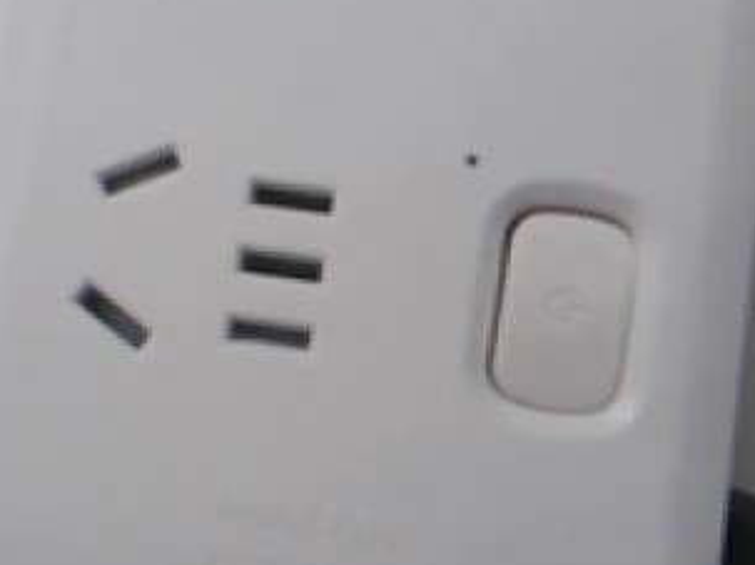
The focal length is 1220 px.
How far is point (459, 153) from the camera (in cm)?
10.7
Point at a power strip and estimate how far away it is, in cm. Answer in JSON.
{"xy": [315, 531], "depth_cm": 10.2}
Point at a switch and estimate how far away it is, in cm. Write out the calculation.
Pixel: (564, 302)
Edges: (550, 408), (578, 216)
Size in pixels = √((578 − 550)² + (408 − 216)²) = 194 px
Real size ≈ 1.7 cm
Distance = focal length × real size ÷ size in pixels = 1220 × 1.7 ÷ 194 = 10.7 cm
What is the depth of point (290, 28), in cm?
11.0
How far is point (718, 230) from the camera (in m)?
0.104
